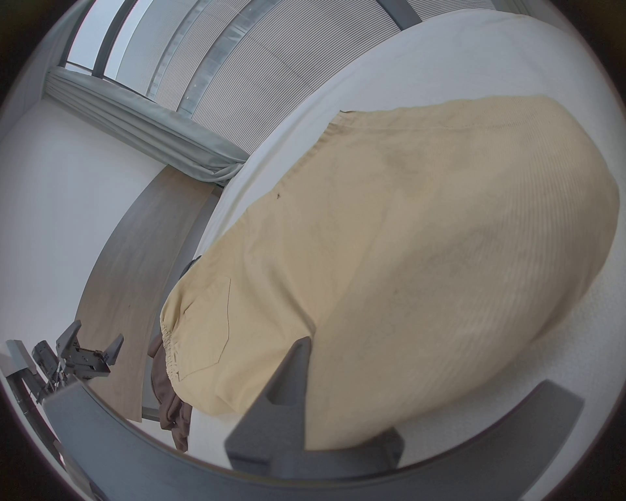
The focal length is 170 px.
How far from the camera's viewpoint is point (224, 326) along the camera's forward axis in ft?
0.491

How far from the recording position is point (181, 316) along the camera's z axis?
248mm

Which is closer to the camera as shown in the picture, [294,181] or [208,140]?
[294,181]

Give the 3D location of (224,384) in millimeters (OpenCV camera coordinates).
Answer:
(-75, 112, 110)

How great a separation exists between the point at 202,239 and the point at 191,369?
0.768 metres

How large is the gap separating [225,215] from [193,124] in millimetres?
887

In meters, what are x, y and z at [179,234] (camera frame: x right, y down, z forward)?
(-0.752, -0.094, 0.803)

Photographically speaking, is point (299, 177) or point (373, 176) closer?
point (373, 176)

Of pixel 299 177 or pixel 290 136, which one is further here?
pixel 290 136

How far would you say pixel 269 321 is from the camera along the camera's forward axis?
11.5cm

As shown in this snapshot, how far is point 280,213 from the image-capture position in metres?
0.168

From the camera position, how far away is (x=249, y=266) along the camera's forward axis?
0.158 metres

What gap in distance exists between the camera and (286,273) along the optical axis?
12.5cm

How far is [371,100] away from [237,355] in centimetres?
31.1

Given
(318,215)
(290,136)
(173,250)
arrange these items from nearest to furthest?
(318,215) < (290,136) < (173,250)

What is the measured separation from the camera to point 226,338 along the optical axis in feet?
0.454

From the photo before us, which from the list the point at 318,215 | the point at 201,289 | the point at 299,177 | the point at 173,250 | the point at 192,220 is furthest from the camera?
the point at 192,220

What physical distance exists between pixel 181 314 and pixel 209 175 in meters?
1.046

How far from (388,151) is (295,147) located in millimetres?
230

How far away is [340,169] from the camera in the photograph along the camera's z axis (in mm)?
134

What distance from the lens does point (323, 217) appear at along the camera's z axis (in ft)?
0.411

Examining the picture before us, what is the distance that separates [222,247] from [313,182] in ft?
0.513

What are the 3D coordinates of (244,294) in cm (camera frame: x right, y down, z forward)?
(-6.5, 4.1, 15.1)
